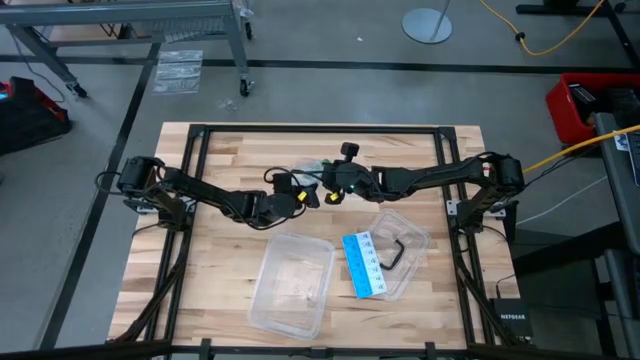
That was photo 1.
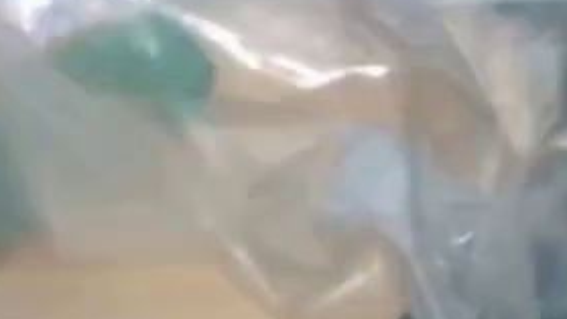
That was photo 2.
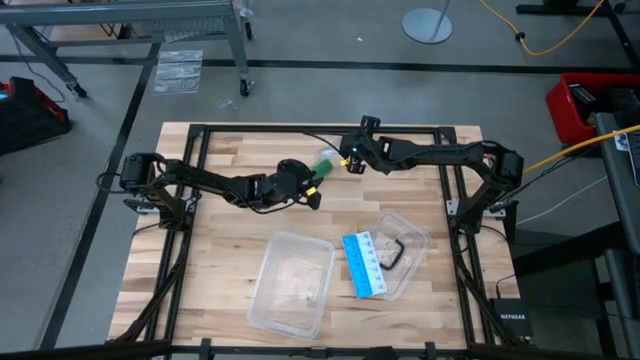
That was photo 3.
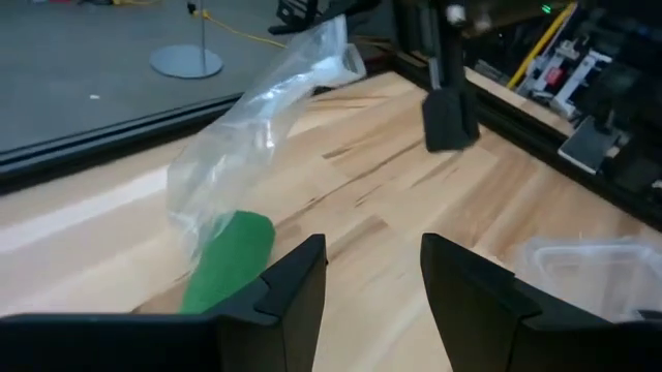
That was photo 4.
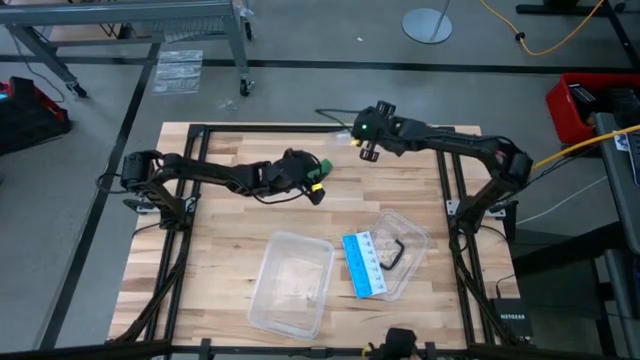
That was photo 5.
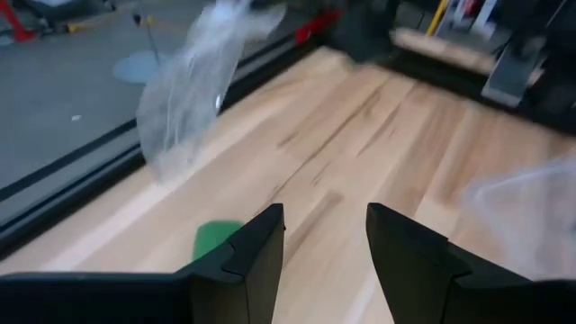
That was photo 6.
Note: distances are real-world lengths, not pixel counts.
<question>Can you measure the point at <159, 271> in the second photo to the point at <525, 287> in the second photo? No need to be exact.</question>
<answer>It comes to 8 inches.</answer>
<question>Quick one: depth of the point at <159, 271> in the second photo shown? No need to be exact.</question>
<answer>Close to 10 inches.</answer>
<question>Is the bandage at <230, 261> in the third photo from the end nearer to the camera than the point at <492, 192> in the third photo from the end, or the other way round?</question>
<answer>The nearer one is the bandage at <230, 261> in the third photo from the end.</answer>
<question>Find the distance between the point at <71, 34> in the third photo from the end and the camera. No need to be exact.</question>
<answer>It's 76 inches away.</answer>
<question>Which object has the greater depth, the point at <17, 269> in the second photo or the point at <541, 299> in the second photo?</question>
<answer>The point at <17, 269> in the second photo lies farther out.</answer>
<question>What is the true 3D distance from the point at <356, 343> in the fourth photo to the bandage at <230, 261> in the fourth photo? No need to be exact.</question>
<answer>Roughly 4 inches.</answer>
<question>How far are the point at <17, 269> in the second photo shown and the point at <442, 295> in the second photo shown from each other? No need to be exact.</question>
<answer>roughly 7 inches</answer>
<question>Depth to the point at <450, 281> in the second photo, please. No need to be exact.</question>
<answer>I'd say 3 inches.</answer>
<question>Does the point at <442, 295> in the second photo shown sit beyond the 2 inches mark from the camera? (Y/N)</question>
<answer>Y.</answer>
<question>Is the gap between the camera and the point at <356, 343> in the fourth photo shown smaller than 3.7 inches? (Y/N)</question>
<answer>N.</answer>
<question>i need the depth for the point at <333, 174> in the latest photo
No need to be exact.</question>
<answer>Depth: 13 inches.</answer>
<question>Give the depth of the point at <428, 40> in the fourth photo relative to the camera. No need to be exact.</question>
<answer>It's 7 inches away.</answer>
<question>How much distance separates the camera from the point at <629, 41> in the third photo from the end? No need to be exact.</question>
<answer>86 inches, roughly.</answer>
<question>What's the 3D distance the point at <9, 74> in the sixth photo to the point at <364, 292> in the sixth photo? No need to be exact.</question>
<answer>Roughly 100 inches.</answer>
